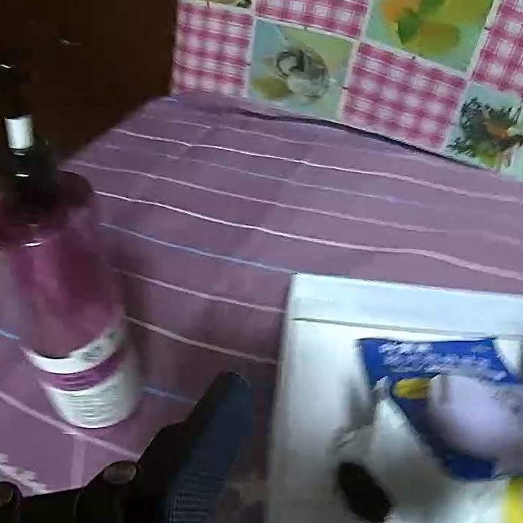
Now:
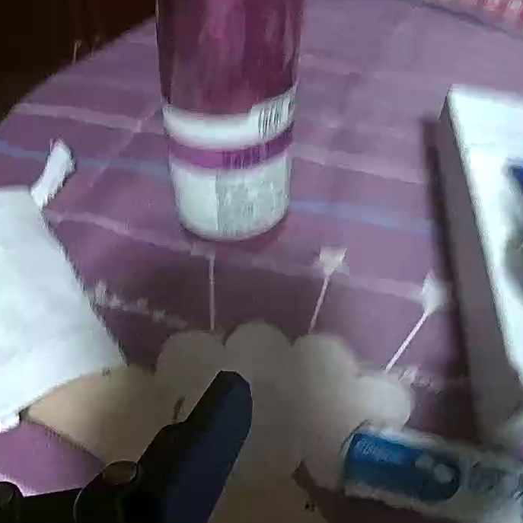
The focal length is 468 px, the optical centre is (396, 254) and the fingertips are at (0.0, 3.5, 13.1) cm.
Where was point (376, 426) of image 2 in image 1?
out of view
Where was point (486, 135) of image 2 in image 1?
[335, 313]
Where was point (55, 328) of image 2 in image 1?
out of view
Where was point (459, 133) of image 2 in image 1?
[290, 330]
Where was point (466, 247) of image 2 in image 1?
[272, 456]
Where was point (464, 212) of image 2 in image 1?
[274, 421]
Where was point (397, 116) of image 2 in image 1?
[268, 284]
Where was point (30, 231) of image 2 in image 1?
out of view
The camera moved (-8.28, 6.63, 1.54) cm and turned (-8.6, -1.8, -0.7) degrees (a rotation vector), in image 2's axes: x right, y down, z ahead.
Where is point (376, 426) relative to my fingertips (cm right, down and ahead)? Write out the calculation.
Match in image 1: out of view, so can't triangulate
Depth by eye ≈ 15.7 cm
Right of the camera ≈ -0.7 cm
Down from the camera ≈ 6.1 cm
Offset = (right, down, depth) - fingertips = (-0.7, 6.1, 15.7) - (0.0, 3.5, 13.1) = (-0.7, 2.6, 2.6) cm
Is that point where the fingertips would close? no
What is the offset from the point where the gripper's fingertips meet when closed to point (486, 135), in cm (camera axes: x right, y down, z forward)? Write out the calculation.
Match in image 1: (335, 313)
Lens distortion: small
Without the rotation = (335, 313) rotated by (8.6, 1.8, 0.7) degrees = (350, 242)
Disparity in x = 350 - 486 = -136 px
Pixels from centre = 350 - 396 = -46 px
Depth = (focal length * move right - pixels from centre * move ahead) / disparity = (468 * (-8.28) - (-46) * 1.54) / (-136) = (-3875.04 - (-70.84)) / (-136) = -3804.2 / (-136) = 28.0 cm
Right of the camera ≈ 5.6 cm
Down from the camera ≈ -7.3 cm
Offset = (right, down, depth) - fingertips = (5.6, -7.3, 28.0) - (0.0, 3.5, 13.1) = (5.6, -10.8, 14.9) cm
Is that point where the fingertips would close? no
